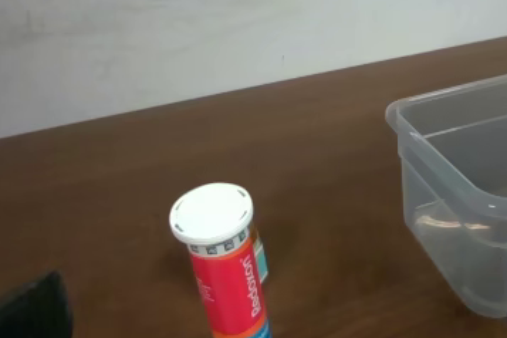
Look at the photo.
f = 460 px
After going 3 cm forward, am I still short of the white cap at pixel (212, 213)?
Yes
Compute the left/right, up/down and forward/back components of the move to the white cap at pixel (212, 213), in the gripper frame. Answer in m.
0.033 m left / 0.038 m down / 0.079 m forward
